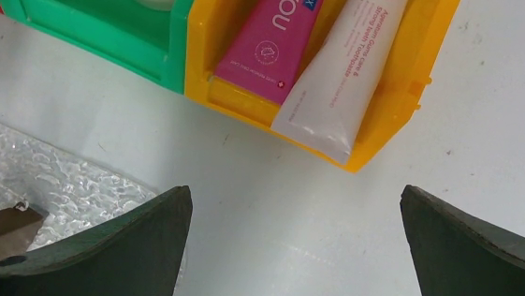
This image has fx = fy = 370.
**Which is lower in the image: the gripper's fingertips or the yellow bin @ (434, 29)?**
The gripper's fingertips

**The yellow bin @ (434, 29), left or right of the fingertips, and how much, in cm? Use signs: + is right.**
6.9

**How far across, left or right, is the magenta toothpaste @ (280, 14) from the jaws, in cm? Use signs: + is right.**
-0.9

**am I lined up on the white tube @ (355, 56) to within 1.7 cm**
No

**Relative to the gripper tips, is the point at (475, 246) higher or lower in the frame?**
Lower

